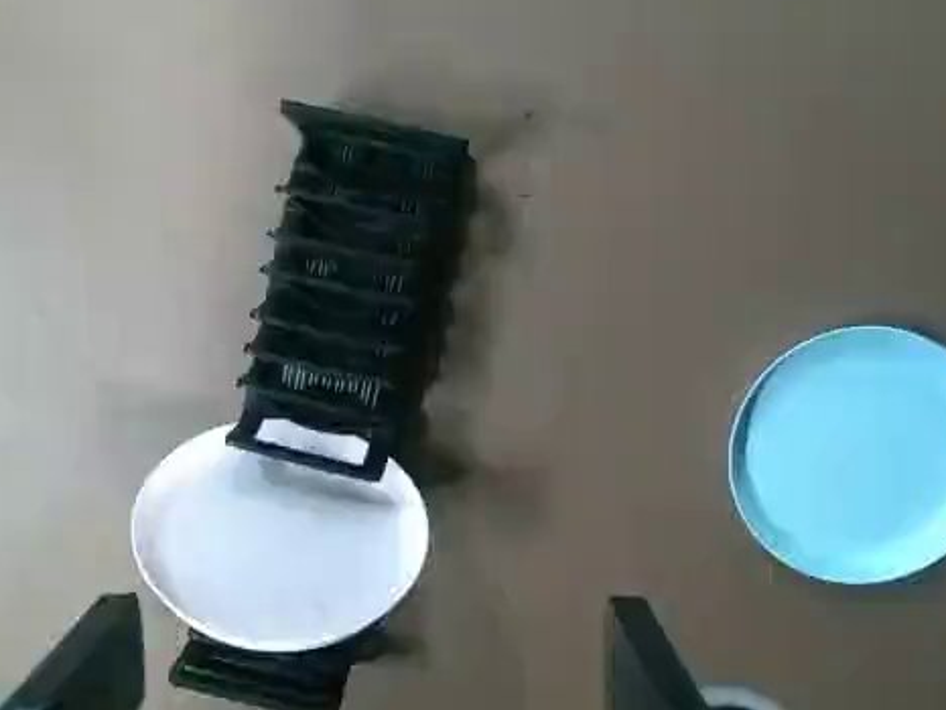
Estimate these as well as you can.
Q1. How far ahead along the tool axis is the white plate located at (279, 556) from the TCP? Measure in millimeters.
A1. 327 mm

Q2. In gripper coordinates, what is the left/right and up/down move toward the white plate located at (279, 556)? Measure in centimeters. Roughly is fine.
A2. 8 cm left; 13 cm down

